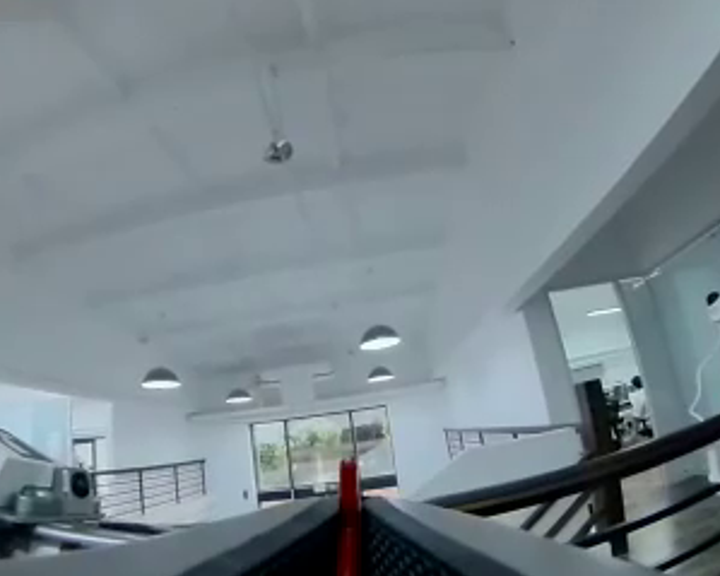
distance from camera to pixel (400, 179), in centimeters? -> About 382.2 centimeters.
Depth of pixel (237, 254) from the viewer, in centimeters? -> About 459.1 centimeters.
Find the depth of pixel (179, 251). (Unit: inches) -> About 168.1 inches.
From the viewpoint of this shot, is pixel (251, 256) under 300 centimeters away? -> No.
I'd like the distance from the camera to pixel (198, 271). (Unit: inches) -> About 186.9 inches.
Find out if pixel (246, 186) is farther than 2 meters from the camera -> Yes.
